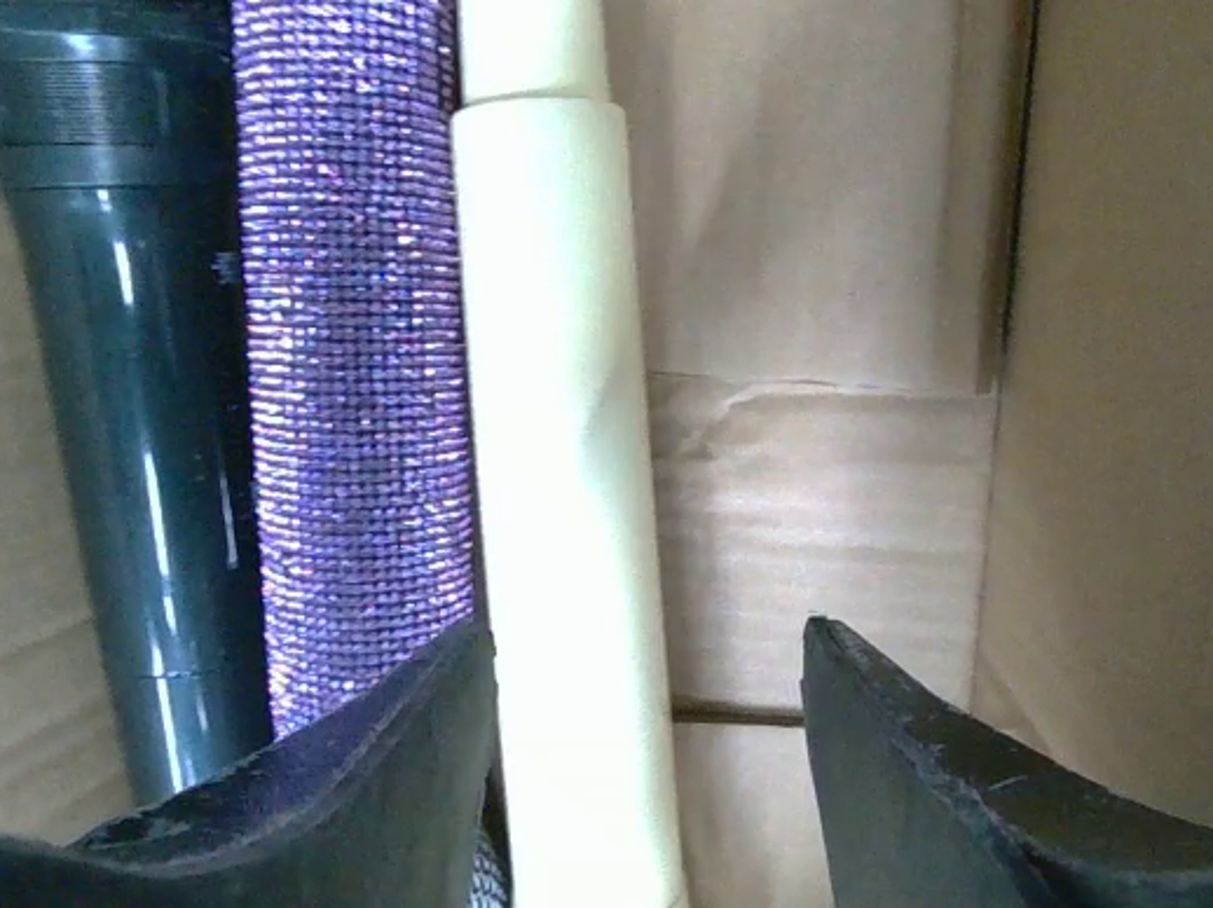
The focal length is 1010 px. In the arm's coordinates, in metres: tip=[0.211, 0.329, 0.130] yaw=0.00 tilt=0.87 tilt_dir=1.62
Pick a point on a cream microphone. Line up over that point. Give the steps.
Cream microphone: at (574, 551)
Where the gripper would land: (657, 620)
Error right in the image ≈ -0.014 m
Error up in the image ≈ 0.013 m
Image right, in the arm's axes = (cos(yaw), sin(yaw)) = (cos(0.00), sin(0.00)) = (1.000, 0.000)
Image up, in the arm's axes = (-sin(yaw), cos(yaw)) = (0.000, 1.000)
Move = error right * image right + error up * image up = -0.014 * (1.000, 0.000) + 0.013 * (0.000, 1.000) = (-0.014, 0.013) m
New position = tip + move = (0.211, 0.329) + (-0.014, 0.013) = (0.197, 0.342) m
Distance to move = sqrt((-0.014)^2 + 0.013^2) = 0.019 m
Lined up to begin with (within 0.02 m)? 0.019 < 0.02, so yes
